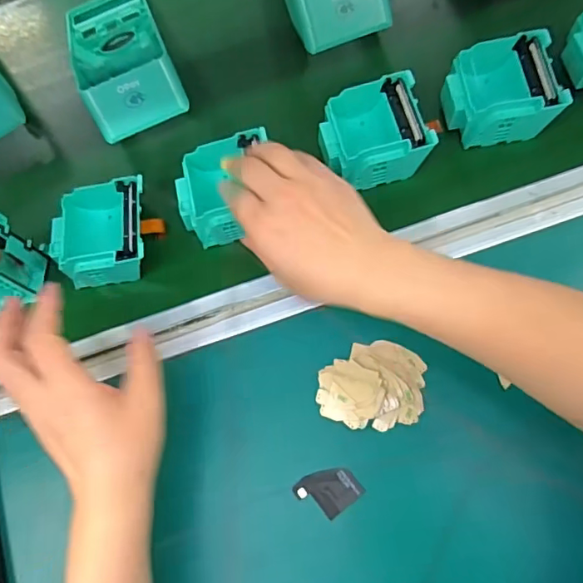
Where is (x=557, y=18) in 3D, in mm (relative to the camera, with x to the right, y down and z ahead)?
(238, -244, 460)

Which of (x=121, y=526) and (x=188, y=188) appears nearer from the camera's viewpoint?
(x=121, y=526)

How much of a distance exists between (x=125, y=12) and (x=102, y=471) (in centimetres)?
42.3

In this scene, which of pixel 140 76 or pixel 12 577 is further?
pixel 140 76

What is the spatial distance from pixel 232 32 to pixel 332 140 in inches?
6.96

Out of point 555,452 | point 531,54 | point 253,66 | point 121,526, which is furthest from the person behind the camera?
point 253,66

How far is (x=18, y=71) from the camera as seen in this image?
1.691 feet

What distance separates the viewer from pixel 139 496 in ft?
0.999

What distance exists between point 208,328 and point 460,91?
269mm

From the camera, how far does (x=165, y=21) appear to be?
0.500 m

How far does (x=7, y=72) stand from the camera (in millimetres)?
516

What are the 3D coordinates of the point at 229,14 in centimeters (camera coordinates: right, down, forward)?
(-6.0, -26.7, 49.9)

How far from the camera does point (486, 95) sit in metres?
0.429

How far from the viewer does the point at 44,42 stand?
0.528m

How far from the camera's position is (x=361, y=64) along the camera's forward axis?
0.462 m

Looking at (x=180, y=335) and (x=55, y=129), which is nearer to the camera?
(x=180, y=335)

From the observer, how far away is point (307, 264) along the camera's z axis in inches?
12.45

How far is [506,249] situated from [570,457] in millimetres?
151

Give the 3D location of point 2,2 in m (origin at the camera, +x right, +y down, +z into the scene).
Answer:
(-0.304, -0.303, 0.546)

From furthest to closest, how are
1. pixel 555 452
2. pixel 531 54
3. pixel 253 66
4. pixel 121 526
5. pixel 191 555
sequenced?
pixel 253 66, pixel 531 54, pixel 191 555, pixel 555 452, pixel 121 526

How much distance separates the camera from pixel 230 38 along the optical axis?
0.488 metres

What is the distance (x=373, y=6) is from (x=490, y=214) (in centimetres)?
20.3

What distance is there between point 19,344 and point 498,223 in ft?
1.095
